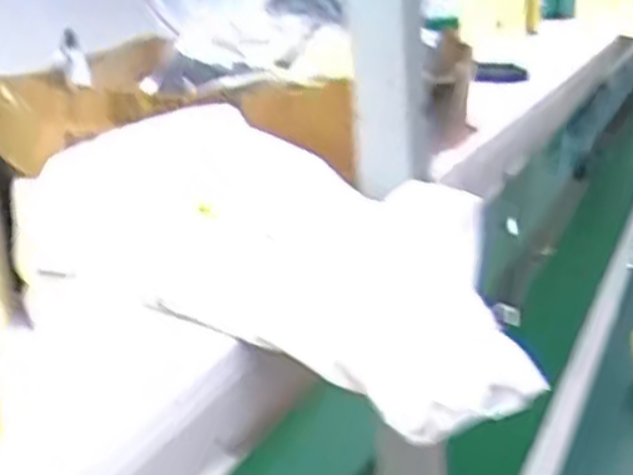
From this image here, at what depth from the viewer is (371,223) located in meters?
0.517

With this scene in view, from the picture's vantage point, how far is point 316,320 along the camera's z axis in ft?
1.569

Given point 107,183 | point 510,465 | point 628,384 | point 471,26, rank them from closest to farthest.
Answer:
point 107,183
point 510,465
point 628,384
point 471,26

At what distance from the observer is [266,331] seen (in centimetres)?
47.8

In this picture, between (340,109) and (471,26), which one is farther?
(471,26)

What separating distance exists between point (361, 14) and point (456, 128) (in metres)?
0.323

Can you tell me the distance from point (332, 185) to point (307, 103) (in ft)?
0.448

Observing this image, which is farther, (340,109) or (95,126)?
(95,126)

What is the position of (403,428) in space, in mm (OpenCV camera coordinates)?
(46, 100, 460)

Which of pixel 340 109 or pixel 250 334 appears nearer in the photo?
pixel 250 334

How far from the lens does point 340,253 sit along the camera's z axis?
20.19 inches

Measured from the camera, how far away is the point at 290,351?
1.541 feet

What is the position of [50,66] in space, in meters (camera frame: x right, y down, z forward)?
(-0.274, -0.176, 0.917)

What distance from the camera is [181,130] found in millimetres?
628

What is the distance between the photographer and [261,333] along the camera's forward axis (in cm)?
47.8

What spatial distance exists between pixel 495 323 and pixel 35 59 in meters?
0.599

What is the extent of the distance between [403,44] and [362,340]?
0.206 metres

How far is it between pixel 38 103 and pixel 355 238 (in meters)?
0.392

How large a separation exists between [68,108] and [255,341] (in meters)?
0.381

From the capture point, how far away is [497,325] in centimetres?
53.4

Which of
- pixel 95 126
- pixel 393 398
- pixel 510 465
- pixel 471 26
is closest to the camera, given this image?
pixel 393 398

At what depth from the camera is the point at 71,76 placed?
0.918 meters

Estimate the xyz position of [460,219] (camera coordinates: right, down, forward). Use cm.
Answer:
(7.9, -1.0, 48.0)
